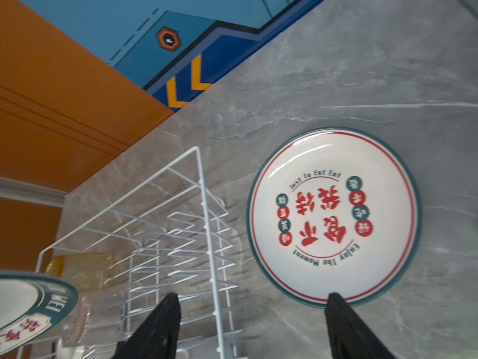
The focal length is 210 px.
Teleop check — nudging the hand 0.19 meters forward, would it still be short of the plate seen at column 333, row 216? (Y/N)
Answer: N.
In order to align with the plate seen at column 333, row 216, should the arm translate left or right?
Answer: Right.
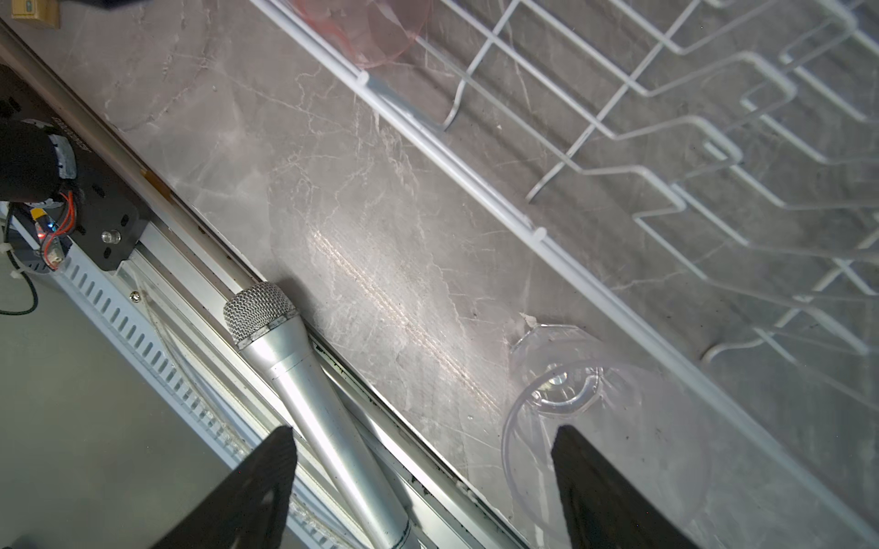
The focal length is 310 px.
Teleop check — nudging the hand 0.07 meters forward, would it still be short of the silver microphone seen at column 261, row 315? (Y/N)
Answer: Y.
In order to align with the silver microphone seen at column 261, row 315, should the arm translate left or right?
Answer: Left.
